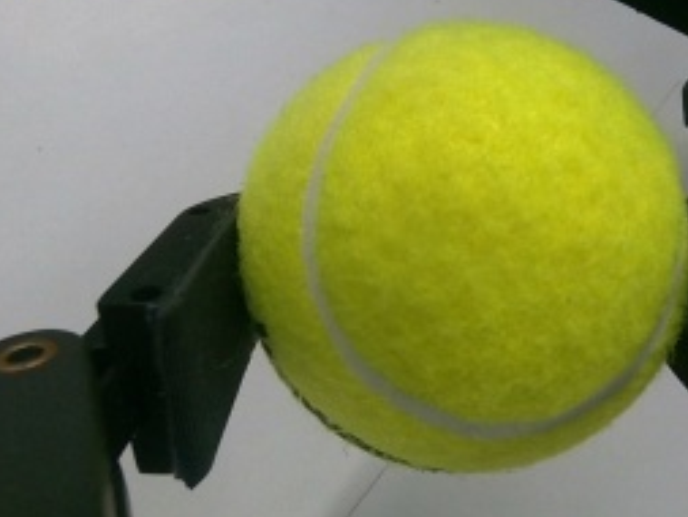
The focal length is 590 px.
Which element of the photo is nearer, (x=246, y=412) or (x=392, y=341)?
(x=392, y=341)

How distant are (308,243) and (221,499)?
12.5 centimetres

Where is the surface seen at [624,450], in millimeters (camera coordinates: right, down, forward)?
(99, 68, 196)

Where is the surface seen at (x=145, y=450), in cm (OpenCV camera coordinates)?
(-2.7, 2.7, 8.4)

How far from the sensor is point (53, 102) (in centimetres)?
27.7

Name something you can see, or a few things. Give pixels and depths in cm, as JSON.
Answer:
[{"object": "tennis ball", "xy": [466, 246], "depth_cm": 7.3}]

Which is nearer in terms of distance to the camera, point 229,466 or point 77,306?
point 229,466

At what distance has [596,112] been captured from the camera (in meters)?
0.077

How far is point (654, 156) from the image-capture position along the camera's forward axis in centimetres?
7.8

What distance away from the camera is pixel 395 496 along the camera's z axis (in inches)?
7.11

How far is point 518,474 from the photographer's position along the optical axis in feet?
0.616

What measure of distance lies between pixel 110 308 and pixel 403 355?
0.037 metres

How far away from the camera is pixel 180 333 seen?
79 millimetres

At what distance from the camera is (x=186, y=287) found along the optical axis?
0.268ft

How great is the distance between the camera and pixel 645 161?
0.077 meters

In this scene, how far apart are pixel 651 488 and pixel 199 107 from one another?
246mm

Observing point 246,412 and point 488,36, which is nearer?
point 488,36

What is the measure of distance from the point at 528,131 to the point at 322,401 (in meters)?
0.047
